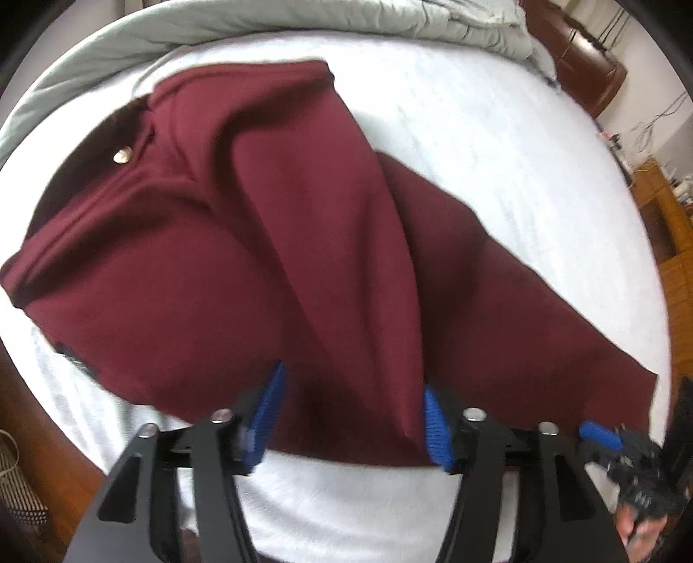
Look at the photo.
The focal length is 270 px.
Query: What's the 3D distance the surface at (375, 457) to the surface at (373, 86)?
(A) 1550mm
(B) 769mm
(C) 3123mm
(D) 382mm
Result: (D)
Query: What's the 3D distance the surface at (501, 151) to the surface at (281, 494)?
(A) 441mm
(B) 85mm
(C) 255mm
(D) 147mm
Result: (A)
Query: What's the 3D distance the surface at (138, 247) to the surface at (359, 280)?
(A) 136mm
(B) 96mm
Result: (A)
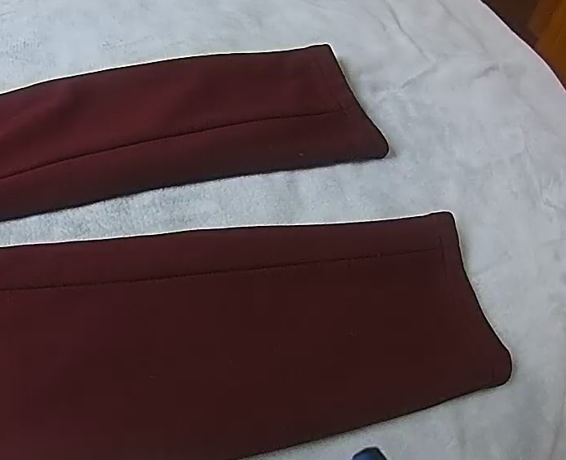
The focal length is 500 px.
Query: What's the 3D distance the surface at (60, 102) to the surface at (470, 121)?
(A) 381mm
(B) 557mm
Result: (A)
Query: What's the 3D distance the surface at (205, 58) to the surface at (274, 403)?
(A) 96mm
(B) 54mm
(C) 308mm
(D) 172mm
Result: (C)
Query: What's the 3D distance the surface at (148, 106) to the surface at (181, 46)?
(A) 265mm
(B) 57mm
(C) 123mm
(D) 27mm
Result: (C)
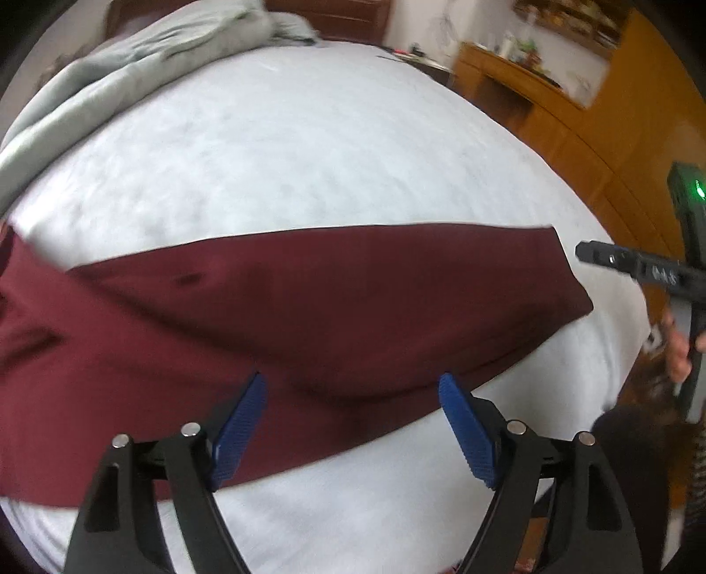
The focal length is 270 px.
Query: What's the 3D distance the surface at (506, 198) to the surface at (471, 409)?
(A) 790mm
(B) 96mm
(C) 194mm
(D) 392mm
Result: (D)
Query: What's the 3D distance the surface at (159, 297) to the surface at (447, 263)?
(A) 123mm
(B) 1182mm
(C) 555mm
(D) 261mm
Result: (D)
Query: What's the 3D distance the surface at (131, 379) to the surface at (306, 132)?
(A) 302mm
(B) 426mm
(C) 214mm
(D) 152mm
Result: (B)
